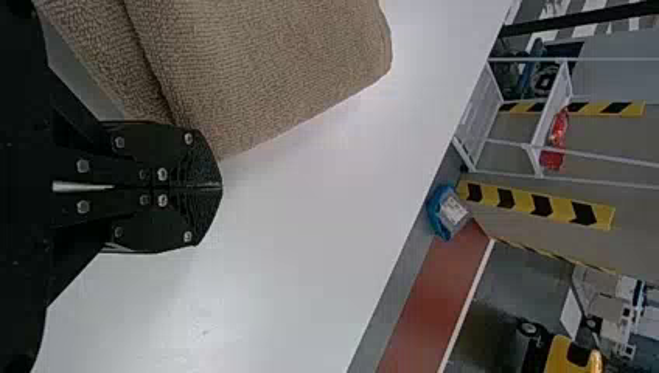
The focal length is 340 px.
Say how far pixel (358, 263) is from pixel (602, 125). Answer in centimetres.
Somewhere around 209.1 centimetres.
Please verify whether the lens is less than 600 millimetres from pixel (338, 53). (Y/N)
Y
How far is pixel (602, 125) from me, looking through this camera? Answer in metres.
That's 1.819 metres.
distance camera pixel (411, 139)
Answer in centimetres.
Somewhere near 37.5 centimetres.
